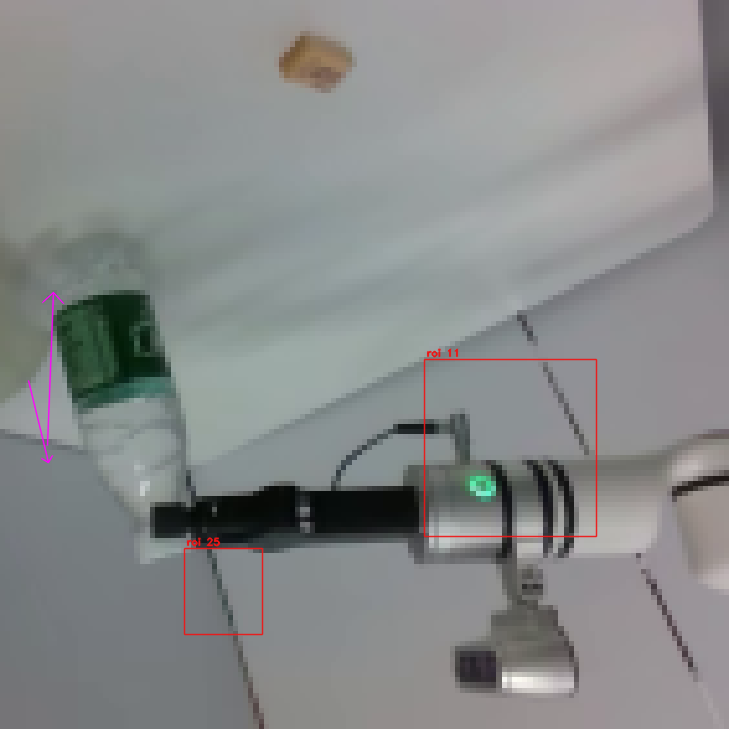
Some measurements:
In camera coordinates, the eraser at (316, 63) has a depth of 0.47m.
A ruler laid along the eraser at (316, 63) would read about 0.04m.
